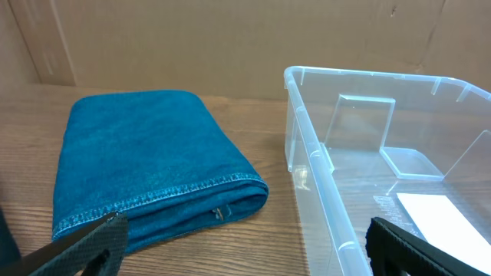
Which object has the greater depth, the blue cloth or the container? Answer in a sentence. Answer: The container is farther.
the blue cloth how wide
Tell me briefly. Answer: Approximately 21.7 cm.
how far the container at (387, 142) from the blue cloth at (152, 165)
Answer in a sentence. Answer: They're about 38.4 cm apart.
